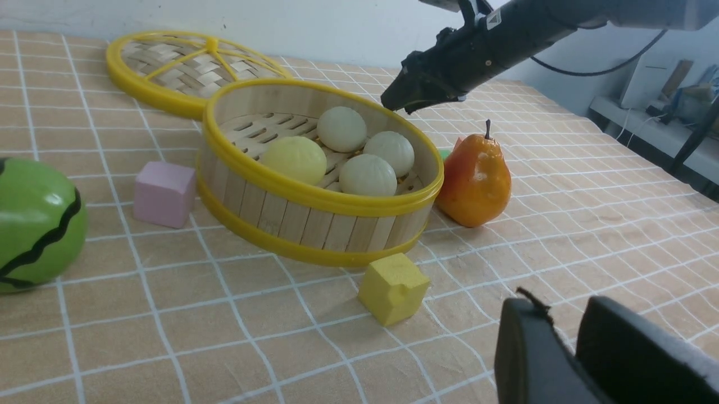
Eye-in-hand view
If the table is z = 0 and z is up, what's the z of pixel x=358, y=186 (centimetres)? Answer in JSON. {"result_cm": 5}
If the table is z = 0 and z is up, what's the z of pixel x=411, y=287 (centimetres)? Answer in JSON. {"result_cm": 3}
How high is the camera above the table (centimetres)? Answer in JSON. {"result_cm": 25}
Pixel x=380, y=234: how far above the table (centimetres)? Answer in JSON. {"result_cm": 3}
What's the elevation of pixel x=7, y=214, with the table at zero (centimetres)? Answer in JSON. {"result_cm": 6}
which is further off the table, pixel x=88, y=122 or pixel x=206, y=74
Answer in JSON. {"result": "pixel x=206, y=74"}
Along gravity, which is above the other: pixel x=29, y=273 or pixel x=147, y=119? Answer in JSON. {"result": "pixel x=29, y=273"}
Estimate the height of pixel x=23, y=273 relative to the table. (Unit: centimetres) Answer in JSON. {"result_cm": 3}
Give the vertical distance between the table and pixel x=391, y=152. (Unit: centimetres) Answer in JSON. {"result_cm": 6}
